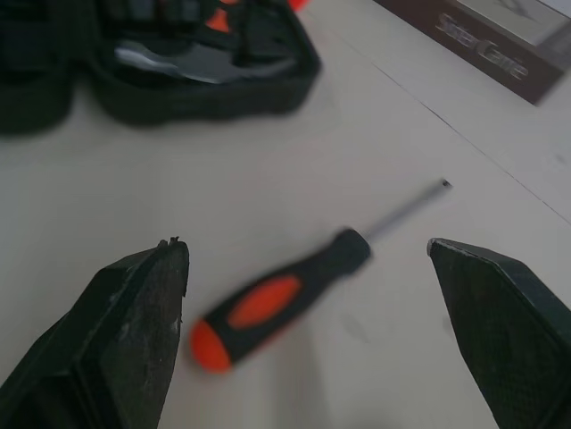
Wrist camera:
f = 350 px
Of the surface at <327, 349> and the surface at <462, 317>, the camera is closer to the surface at <462, 317>.
The distance from the camera to the surface at <296, 244> is 7.0 in.
The real-world distance between the surface at <273, 105> and the surface at <327, 349> is approximately 6.2 in.
